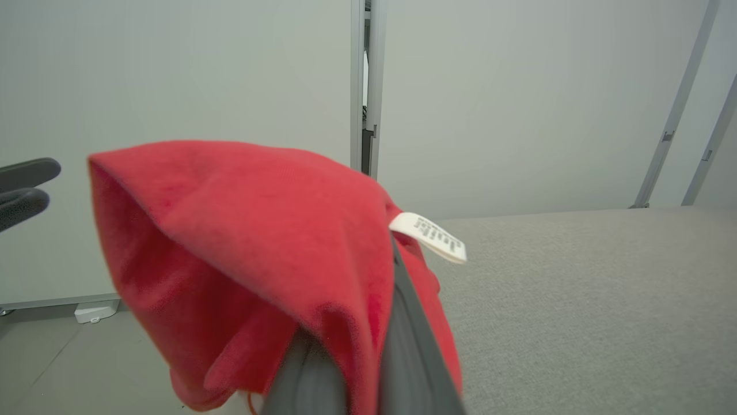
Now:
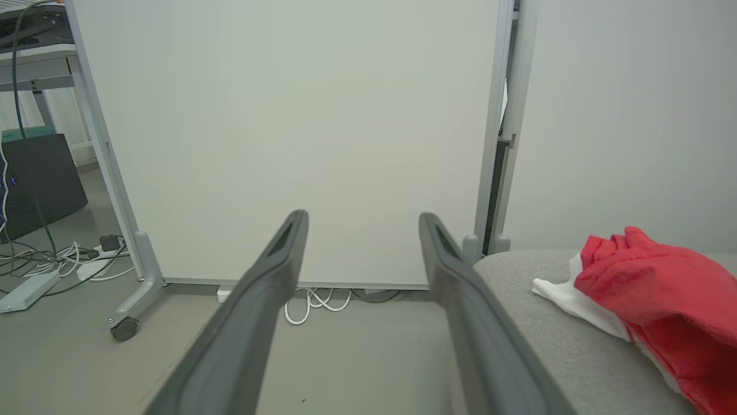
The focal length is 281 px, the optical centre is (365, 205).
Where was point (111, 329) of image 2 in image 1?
out of view
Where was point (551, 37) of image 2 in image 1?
[398, 38]
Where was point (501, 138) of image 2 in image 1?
[365, 126]
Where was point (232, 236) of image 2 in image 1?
[84, 245]
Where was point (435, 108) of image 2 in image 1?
[301, 99]
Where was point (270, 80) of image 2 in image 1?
[110, 64]
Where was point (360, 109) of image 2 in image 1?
[222, 99]
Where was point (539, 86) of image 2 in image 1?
[393, 81]
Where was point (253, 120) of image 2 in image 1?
[93, 109]
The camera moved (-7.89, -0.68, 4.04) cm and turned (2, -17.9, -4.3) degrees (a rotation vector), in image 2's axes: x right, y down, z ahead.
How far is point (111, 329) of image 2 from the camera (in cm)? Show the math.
In image 1: out of view, so can't triangulate
Estimated depth ≈ 71.5 cm
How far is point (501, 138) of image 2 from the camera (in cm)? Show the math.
In image 1: (365, 126)
Lens distortion: small
Corrected for the turn = (365, 126) rotated by (-2, 17.9, 4.3) degrees = (461, 136)
Disparity in x = 461 - 501 = -40 px
Pixels from centre = 461 - 365 = 96 px
Depth = (focal length · move right - pixels from centre · move ahead) / disparity = (281 · (-7.89) - 96 · 4.04) / (-40) = (-2217.09 - 387.84) / (-40) = -2604.93 / (-40) = 65.1 cm
